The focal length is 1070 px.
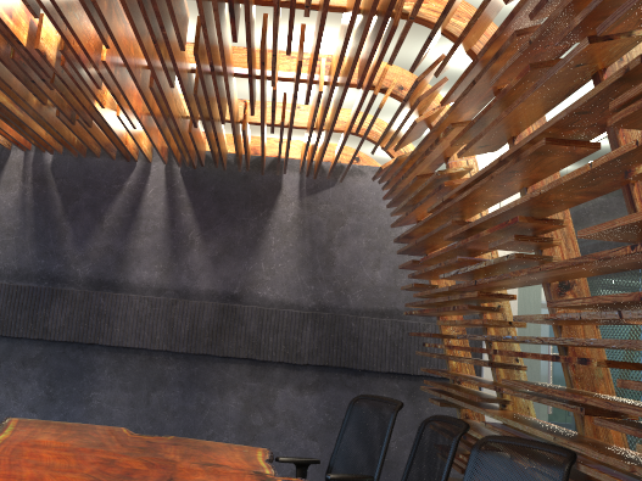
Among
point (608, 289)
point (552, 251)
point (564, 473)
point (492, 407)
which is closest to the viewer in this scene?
point (564, 473)

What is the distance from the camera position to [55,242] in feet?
32.3

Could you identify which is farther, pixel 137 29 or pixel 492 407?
pixel 492 407

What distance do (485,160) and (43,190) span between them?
13.6 feet

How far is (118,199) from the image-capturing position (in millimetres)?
9906

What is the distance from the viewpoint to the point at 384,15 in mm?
4632

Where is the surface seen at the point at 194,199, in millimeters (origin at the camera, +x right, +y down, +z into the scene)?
(-1164, -375, 9941)

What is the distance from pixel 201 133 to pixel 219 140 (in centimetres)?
73

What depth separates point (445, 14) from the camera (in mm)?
4403

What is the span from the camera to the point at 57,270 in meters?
9.83

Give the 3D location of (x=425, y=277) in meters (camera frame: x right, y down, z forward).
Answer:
(0.73, 0.24, 7.81)

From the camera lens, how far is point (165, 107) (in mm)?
7321

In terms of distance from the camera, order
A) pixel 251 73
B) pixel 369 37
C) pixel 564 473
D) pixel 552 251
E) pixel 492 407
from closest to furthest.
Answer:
1. pixel 564 473
2. pixel 552 251
3. pixel 369 37
4. pixel 251 73
5. pixel 492 407

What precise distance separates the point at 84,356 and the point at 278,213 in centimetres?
211

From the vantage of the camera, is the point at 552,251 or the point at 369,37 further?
the point at 369,37

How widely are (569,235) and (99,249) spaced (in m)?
5.74

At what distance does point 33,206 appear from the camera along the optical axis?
9.86 metres

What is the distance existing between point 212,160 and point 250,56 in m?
4.53

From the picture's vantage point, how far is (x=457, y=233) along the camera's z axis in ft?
19.5

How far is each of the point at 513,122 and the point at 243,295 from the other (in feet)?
18.3

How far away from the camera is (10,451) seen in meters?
6.01

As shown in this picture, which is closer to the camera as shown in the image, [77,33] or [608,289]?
[77,33]

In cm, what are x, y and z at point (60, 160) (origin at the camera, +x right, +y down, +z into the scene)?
(-242, -73, 990)
